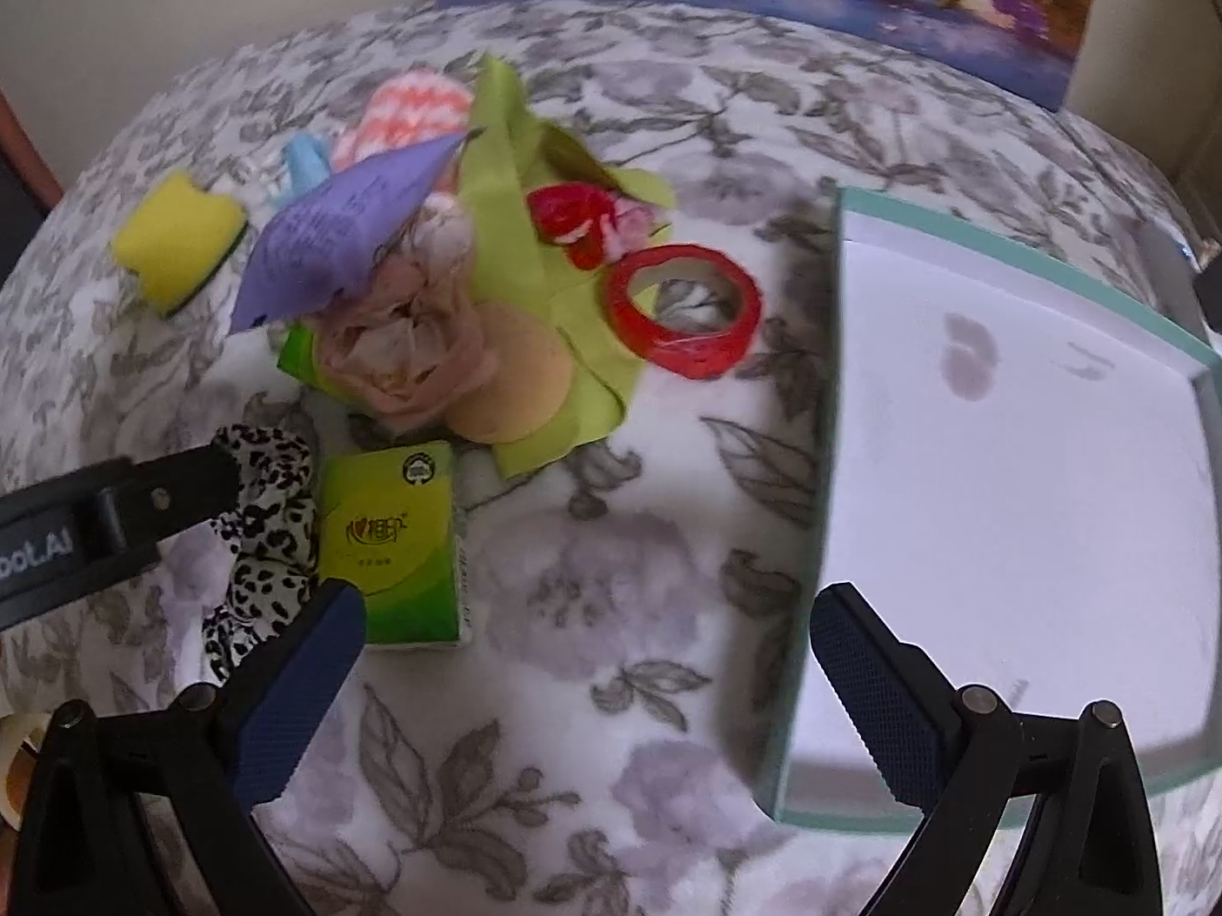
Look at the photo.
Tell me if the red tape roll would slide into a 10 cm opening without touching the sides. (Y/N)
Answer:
Y.
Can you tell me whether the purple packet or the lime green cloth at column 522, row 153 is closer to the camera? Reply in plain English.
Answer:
The purple packet is the nearer one.
